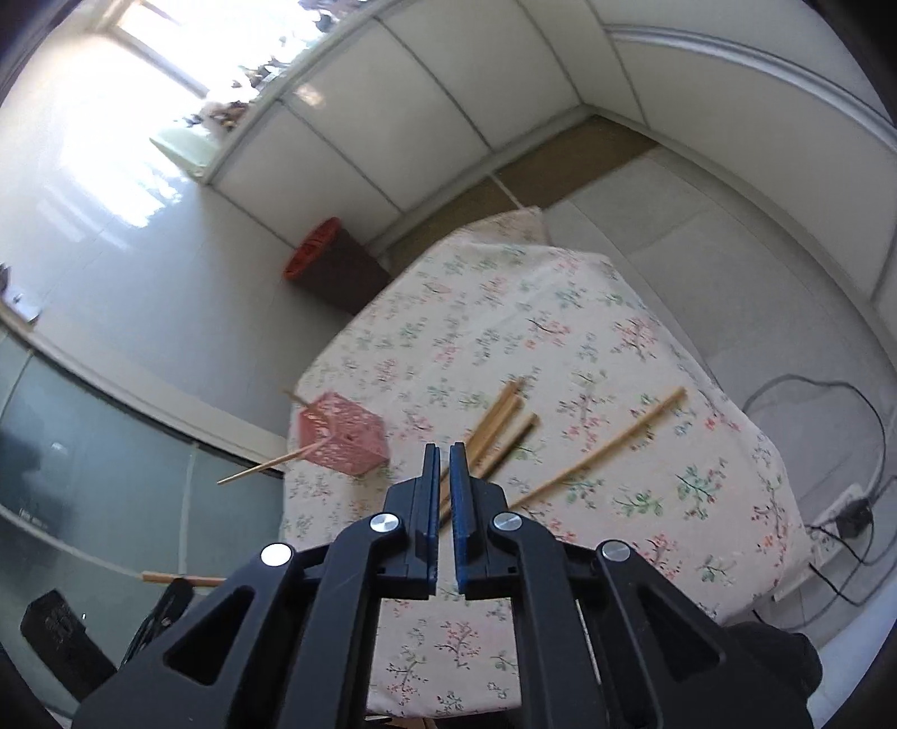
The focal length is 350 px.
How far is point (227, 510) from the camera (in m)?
0.479
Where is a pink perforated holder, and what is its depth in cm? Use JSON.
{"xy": [350, 434], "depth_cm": 40.9}
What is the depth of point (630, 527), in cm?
23.9
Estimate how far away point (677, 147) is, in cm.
62.5
